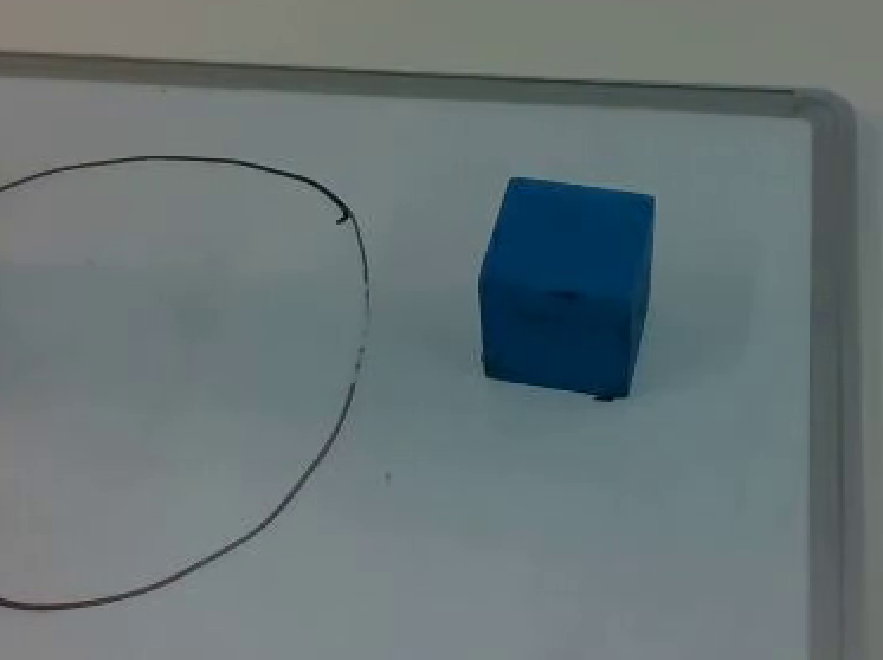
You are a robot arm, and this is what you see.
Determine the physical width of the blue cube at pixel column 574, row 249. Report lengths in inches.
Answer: I'd put it at 2.1 in.
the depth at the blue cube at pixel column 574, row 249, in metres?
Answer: Somewhere near 0.456 m.
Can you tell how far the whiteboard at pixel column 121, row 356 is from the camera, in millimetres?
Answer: That's 500 mm.
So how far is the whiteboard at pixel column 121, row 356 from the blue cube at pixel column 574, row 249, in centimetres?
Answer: About 16.5 cm apart.
